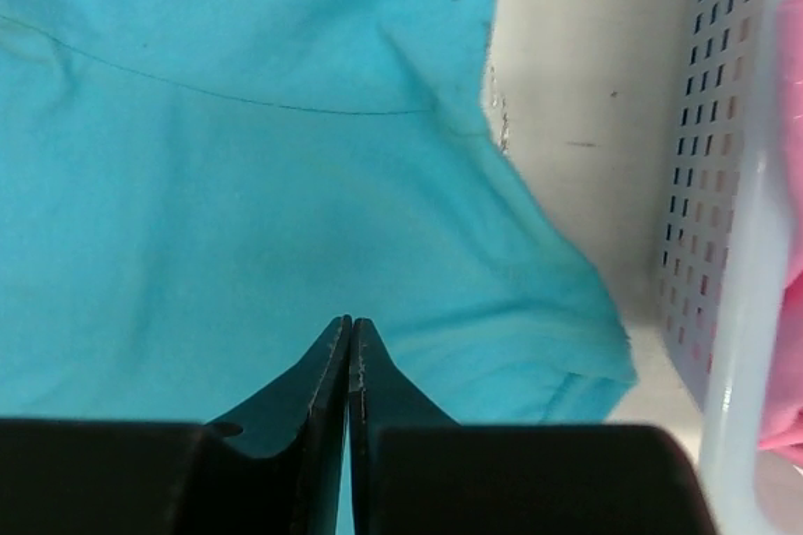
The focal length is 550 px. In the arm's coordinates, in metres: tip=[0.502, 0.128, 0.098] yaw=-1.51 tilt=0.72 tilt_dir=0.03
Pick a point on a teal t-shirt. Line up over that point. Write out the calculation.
Teal t-shirt: pixel (208, 137)
Spot straight below the gripper: (355, 282)
Offset right in the image ≈ -0.056 m
Offset up in the image ≈ 0.056 m
Image right, in the arm's axes = (cos(yaw), sin(yaw)) = (cos(-1.51), sin(-1.51)) = (0.061, -0.998)
Image up, in the arm's axes = (-sin(yaw), cos(yaw)) = (0.998, 0.061)
Move = offset right × image right + offset up × image up = -0.056 × (0.061, -0.998) + 0.056 × (0.998, 0.061) = (0.052, 0.059) m
New position = tip + move = (0.502, 0.128) + (0.052, 0.059) = (0.554, 0.187) m
Distance to move = √(0.052² + 0.059²) = 0.079 m
Lined up to begin with (within 0.02 m)? 0.079 ≥ 0.02, so no
